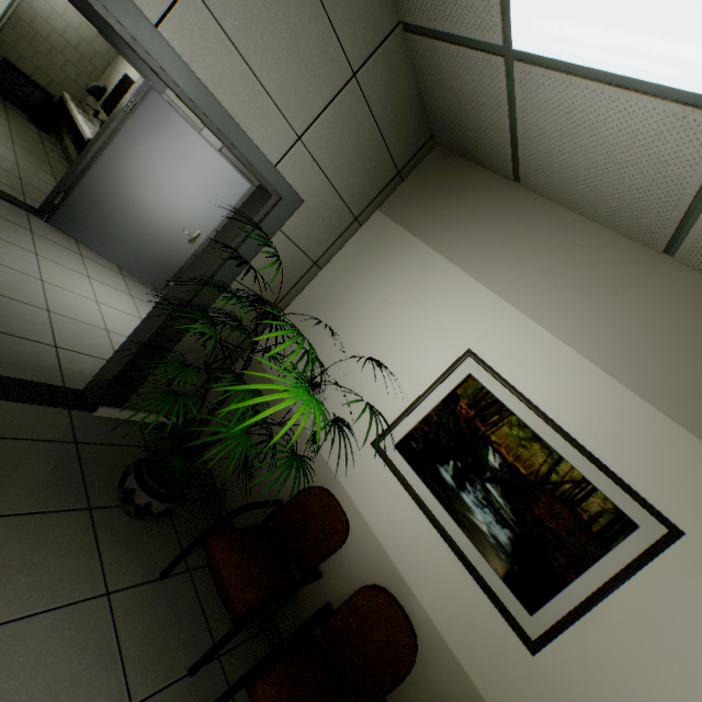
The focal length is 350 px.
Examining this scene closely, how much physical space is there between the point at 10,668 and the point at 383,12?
3.55 m

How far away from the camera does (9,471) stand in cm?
190

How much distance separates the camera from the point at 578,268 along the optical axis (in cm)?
209

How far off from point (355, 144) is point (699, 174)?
184 cm

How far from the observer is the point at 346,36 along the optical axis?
1950 millimetres

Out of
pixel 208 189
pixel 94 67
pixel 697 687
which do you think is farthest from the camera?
pixel 94 67

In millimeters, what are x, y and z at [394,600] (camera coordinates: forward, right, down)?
(1948, 240, 1385)

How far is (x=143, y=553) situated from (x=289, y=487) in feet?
3.06

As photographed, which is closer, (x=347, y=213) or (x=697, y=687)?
(x=697, y=687)

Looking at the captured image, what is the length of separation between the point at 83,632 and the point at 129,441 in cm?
129

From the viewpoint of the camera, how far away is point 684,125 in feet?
4.36

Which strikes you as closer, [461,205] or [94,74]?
[461,205]

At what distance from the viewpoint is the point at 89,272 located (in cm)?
412

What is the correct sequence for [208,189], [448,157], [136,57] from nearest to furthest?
[448,157]
[136,57]
[208,189]

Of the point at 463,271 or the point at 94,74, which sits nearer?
the point at 463,271

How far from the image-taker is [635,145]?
1541 mm

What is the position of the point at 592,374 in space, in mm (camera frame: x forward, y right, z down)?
(1906, 1314, 128)

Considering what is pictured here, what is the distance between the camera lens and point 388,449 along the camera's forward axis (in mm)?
2279

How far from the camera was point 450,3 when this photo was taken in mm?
1697

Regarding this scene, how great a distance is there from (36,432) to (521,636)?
2945 millimetres

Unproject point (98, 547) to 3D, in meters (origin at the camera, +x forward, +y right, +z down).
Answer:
(1.93, -1.39, 1.08)

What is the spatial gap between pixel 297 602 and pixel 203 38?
3147mm

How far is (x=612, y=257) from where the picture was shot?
79.9 inches
